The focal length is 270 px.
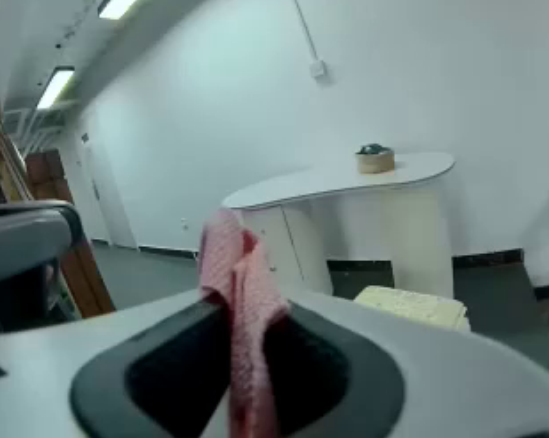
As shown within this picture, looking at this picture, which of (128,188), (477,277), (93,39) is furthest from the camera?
(128,188)

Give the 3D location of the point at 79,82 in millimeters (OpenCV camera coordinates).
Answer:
(-2803, -1841, 2849)

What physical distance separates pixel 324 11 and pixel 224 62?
80.6cm

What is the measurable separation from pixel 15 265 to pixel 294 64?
168.4 cm

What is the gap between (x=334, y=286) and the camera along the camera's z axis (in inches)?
70.50

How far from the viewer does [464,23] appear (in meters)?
0.95

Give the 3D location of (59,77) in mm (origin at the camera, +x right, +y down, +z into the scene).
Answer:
(-2211, -1357, 1937)

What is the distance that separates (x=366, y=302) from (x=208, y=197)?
1.71 m

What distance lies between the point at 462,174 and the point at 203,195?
1938 mm

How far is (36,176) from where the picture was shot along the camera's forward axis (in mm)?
973

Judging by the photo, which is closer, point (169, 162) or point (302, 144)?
point (302, 144)

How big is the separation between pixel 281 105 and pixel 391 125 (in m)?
0.69

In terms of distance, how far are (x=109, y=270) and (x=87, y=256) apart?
7.003 ft

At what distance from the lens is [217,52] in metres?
1.66

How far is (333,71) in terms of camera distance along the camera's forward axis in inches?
54.01

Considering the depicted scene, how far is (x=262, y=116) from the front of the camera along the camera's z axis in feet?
5.63

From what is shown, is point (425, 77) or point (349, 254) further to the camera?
point (349, 254)

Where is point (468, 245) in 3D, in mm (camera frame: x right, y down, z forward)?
(1105, 197, 1420)

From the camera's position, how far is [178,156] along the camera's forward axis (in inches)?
90.59

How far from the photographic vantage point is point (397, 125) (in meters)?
1.34

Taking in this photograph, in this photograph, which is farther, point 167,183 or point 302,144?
point 167,183

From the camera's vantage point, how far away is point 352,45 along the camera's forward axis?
1.25 m

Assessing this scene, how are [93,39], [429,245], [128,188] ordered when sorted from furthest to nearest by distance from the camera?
[128,188], [93,39], [429,245]
